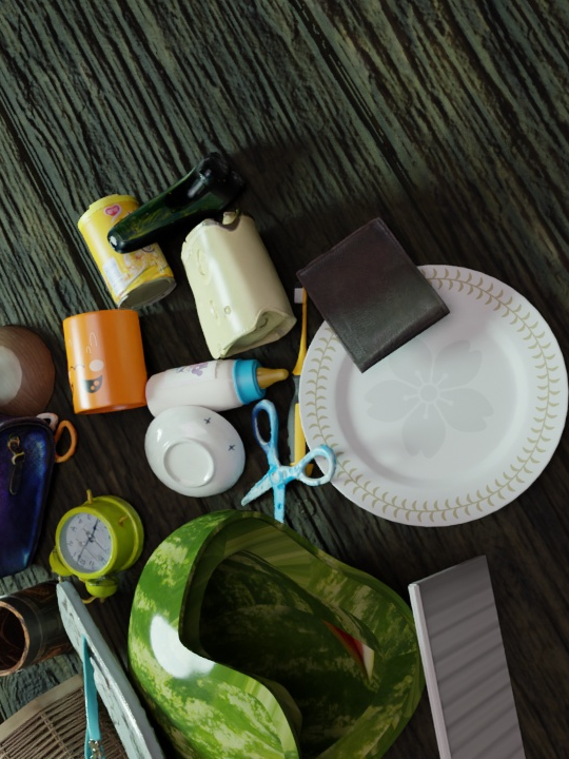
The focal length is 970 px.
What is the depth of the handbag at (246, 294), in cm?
92.3
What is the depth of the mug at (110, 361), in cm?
100.7
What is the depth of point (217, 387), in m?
0.936
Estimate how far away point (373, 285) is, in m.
0.888
